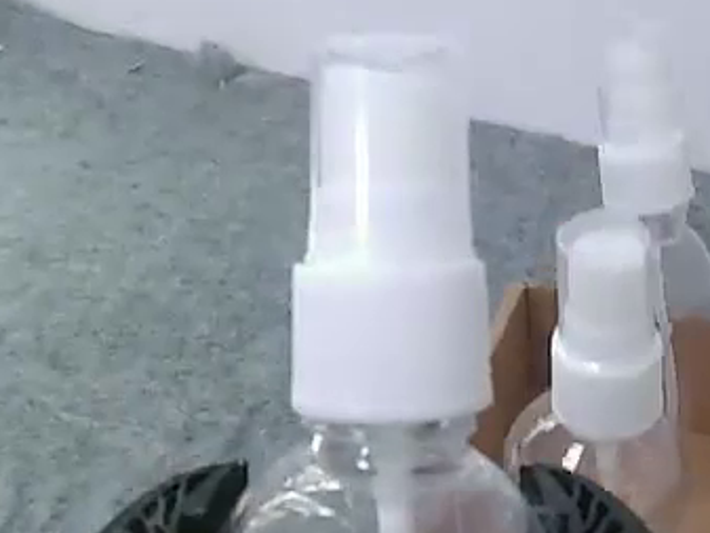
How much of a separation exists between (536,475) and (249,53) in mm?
563

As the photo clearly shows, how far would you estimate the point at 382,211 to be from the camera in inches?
4.53

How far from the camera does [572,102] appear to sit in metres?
0.546

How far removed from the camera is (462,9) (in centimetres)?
55.5

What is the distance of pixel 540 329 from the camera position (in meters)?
0.371

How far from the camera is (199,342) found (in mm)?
429

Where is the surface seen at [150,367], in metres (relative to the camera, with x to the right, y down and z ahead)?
(-0.089, 0.044, 0.420)

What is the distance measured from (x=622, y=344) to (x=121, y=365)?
265 millimetres

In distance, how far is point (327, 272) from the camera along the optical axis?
0.115 meters

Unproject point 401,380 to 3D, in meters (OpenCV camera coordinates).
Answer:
(0.005, 0.013, 0.111)

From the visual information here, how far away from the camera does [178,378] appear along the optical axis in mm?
412

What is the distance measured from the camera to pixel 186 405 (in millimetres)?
399

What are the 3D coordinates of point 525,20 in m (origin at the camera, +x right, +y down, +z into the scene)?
(0.097, -0.139, 0.536)

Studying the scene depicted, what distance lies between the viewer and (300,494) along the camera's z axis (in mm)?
113
